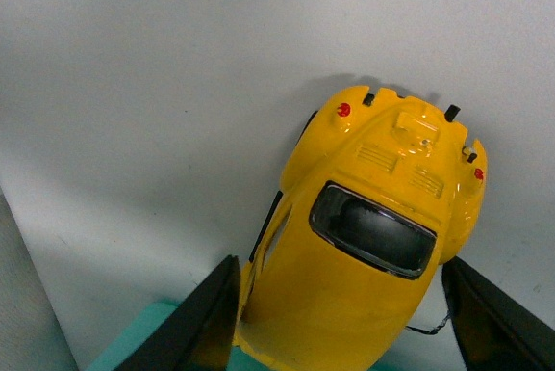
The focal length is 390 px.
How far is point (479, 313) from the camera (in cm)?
7.9
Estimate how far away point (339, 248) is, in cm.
8.2
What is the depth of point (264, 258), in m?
0.095
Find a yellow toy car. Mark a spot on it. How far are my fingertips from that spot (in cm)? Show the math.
Where the fingertips would meet: at (333, 258), depth ≈ 10.2 cm
Yellow toy car: at (330, 320), depth ≈ 8.8 cm
Forward = object depth - fingertip depth = 8.8 - 10.2 = -1.4 cm
Right of the fingertips ≈ -0.2 cm
Down from the fingertips ≈ 1.1 cm
Total distance = sqrt(forward^2 + right^2 + down^2) = sqrt((-1.4)^2 + (-0.2)^2 + 1.1^2) = 1.8 cm
